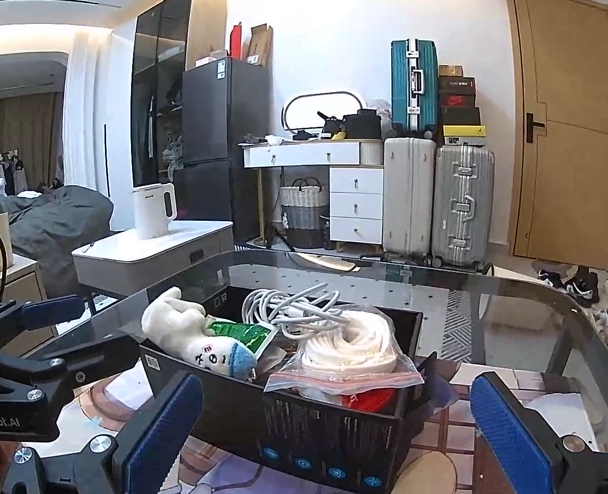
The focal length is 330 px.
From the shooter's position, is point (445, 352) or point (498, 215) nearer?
point (445, 352)

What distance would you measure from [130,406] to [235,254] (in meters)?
0.484

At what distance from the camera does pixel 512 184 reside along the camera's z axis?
6.287 ft

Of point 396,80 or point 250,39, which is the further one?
point 250,39

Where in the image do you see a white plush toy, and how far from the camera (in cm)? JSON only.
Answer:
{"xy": [200, 337], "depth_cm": 19.1}

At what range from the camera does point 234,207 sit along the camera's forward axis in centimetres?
235.2

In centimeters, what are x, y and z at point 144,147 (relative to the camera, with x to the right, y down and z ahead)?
(-150.2, -95.7, 270.2)

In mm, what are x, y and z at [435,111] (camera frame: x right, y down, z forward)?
(749, -821, 1697)

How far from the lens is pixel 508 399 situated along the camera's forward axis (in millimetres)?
74

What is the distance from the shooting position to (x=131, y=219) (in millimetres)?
2983

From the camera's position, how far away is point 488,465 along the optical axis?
6.15 inches

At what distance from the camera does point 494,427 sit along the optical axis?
0.074 meters

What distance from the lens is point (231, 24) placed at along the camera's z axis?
8.131 feet

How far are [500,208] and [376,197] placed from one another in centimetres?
93.7

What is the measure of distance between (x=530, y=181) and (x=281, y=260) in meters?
2.063

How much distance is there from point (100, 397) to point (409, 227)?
184.5 cm

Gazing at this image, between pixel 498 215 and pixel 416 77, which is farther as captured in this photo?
pixel 498 215

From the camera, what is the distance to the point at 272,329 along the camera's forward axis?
0.730 ft

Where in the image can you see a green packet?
(240,334)
